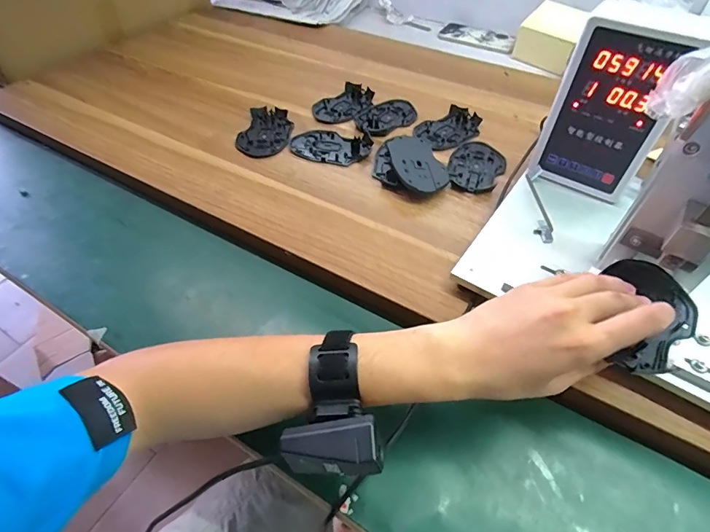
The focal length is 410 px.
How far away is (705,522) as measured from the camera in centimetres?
30.8

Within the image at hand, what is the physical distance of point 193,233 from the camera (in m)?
0.519

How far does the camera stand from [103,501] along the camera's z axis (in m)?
0.976

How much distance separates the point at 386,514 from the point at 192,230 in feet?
1.295

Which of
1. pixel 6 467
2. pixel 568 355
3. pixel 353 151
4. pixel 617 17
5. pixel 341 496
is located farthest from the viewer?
pixel 353 151

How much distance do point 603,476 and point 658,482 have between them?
0.132 ft

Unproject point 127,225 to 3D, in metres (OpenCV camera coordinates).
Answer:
(-0.301, -0.053, 0.536)

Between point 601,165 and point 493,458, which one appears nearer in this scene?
point 493,458

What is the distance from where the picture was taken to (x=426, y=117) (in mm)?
638

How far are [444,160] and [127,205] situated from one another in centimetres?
44.4

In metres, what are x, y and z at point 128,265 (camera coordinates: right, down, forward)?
(-0.272, 0.000, 0.487)

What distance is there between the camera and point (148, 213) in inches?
21.75

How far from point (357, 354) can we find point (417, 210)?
255mm

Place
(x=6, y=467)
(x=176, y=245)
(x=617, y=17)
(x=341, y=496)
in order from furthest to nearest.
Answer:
(x=176, y=245)
(x=617, y=17)
(x=341, y=496)
(x=6, y=467)

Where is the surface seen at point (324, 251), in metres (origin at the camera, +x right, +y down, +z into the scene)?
(-0.034, -0.017, 0.461)

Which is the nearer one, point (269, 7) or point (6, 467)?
point (6, 467)

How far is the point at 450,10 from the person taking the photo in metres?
0.989

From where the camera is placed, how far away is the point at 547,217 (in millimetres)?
455

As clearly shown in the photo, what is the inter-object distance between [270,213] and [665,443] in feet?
1.449

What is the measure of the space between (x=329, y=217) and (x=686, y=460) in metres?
0.406

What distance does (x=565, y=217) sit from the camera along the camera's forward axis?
457mm

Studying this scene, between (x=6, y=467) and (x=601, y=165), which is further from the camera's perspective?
(x=601, y=165)

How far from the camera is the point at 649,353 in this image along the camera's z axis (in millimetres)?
306
